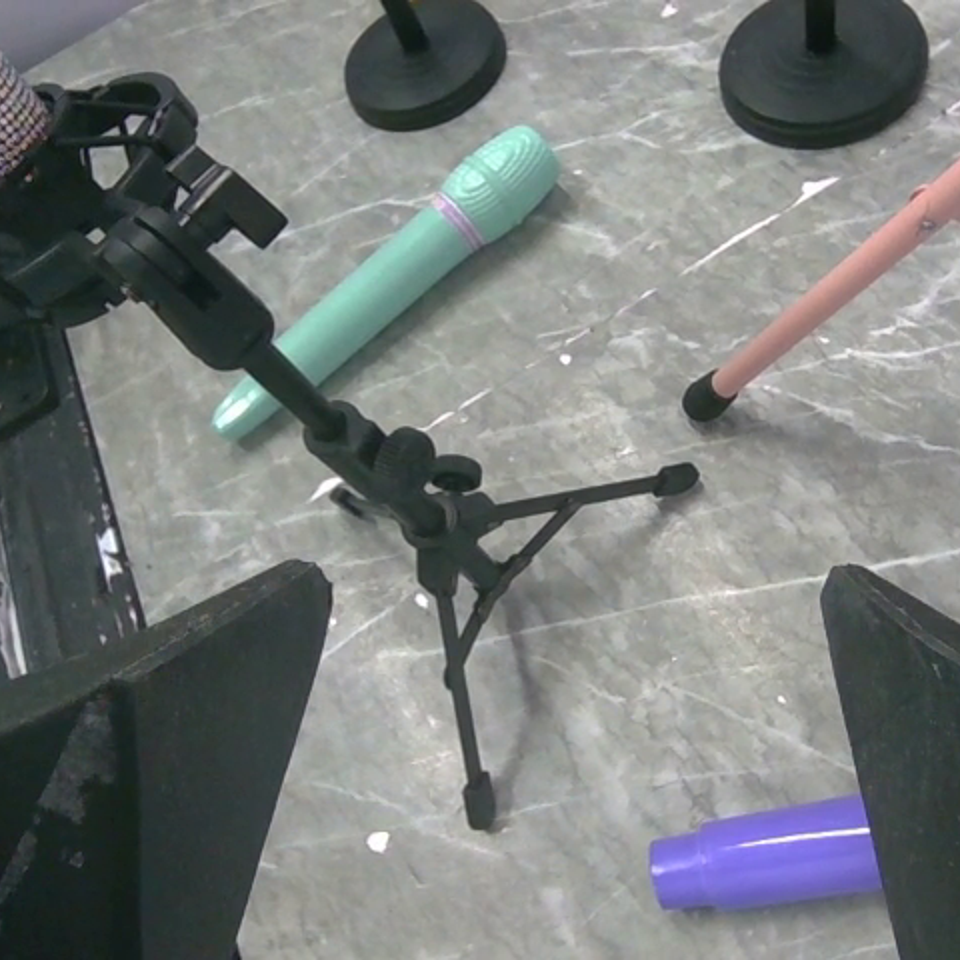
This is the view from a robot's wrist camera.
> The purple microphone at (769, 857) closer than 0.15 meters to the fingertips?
No
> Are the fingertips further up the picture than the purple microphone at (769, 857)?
Yes
